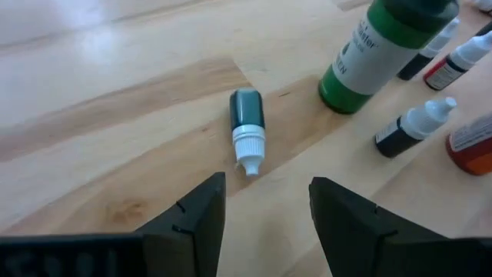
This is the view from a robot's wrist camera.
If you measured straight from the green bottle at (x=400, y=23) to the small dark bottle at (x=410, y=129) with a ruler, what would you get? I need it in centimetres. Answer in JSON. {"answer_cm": 5.7}
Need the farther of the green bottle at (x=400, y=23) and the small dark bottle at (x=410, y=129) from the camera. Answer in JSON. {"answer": "small dark bottle"}
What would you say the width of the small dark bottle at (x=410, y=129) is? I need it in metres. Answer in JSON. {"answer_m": 0.017}
